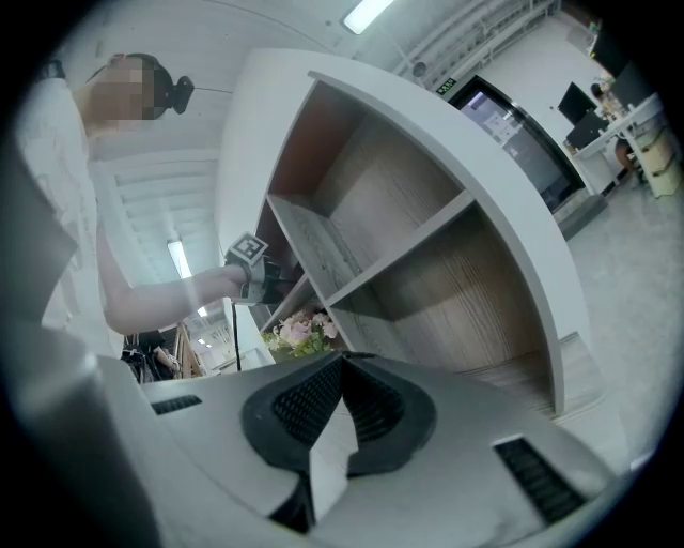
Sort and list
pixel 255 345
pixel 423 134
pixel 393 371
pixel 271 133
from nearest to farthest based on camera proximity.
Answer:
1. pixel 393 371
2. pixel 423 134
3. pixel 271 133
4. pixel 255 345

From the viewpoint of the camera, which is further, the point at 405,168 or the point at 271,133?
the point at 271,133

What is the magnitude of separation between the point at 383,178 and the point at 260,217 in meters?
0.306

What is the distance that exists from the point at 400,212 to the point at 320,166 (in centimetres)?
21.5

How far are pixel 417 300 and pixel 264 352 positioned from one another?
174.6 centimetres

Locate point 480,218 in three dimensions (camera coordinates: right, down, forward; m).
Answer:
(0.211, -0.079, 0.196)

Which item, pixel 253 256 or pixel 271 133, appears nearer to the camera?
pixel 253 256

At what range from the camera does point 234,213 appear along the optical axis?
1.007 metres

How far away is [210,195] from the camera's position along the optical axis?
62.01 inches

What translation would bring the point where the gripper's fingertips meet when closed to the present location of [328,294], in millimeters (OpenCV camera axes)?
(-18, -10, 177)

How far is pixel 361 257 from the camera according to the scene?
358 mm

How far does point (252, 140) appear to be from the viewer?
606 millimetres

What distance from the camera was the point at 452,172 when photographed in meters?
0.111

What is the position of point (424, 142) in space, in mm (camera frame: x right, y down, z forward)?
(76, -118, 116)

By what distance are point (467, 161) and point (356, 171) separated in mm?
213

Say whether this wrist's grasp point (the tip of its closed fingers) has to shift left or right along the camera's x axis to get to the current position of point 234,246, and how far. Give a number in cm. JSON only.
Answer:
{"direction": "left", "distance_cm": 22.7}

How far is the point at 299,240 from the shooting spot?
0.310 metres

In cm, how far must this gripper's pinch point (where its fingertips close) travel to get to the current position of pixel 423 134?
19.8

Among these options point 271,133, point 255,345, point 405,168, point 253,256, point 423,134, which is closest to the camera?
point 423,134

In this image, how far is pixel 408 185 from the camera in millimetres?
254

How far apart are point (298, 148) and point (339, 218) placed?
17.7 cm

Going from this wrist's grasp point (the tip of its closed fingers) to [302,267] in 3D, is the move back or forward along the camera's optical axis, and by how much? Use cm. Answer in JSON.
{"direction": "forward", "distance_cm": 18.5}

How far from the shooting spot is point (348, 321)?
0.279m

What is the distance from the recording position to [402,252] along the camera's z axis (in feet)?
0.524

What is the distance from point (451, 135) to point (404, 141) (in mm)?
82

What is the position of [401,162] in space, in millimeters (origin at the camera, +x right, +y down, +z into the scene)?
(105, -194, 249)
